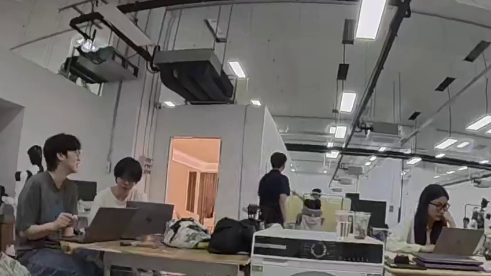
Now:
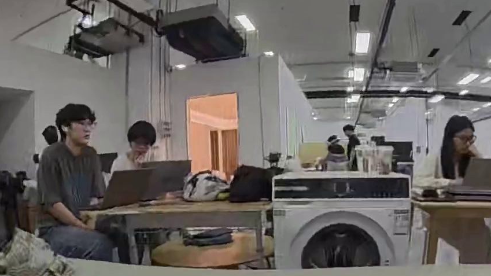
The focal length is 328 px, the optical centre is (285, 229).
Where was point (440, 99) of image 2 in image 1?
[416, 161]
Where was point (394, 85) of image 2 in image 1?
[373, 145]
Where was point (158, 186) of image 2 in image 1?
[138, 226]
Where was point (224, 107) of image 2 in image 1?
[206, 150]
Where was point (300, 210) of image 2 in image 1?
[277, 267]
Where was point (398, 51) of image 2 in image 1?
[381, 112]
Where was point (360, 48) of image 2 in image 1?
[344, 107]
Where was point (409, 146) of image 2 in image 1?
[382, 205]
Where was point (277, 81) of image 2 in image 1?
[261, 130]
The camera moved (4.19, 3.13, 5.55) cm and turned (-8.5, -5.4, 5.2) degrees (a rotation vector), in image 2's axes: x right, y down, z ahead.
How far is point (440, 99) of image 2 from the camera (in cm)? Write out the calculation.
In image 1: (416, 161)
Lens distortion: too large to triangulate
Estimated depth ~ 740.5 cm
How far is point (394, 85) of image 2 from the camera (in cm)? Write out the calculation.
In image 1: (373, 145)
Lens distortion: too large to triangulate
Estimated depth ~ 782.4 cm
